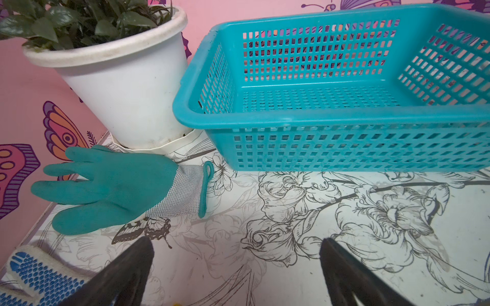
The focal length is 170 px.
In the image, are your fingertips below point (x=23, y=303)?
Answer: No.
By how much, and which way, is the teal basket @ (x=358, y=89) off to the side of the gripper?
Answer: 21.9 centimetres right.
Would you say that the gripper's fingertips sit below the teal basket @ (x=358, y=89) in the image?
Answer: Yes.
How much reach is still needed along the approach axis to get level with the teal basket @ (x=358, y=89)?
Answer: 25.9 centimetres.
